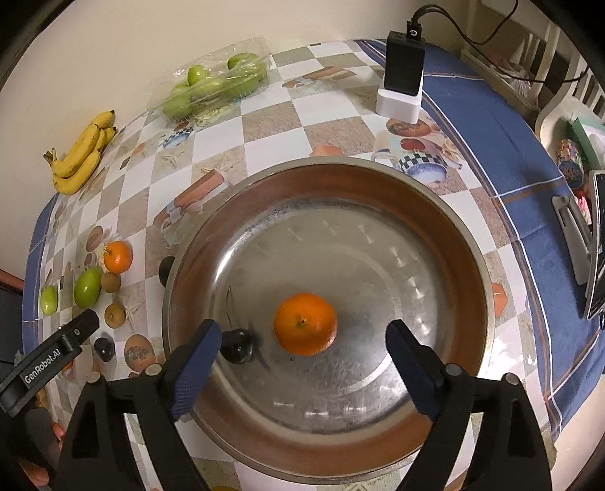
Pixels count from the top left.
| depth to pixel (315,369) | 15.4 centimeters |
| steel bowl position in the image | (488,298) |
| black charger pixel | (404,74) |
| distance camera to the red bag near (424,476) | Red bag not found |
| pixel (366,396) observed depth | 14.1 centimeters |
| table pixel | (272,125) |
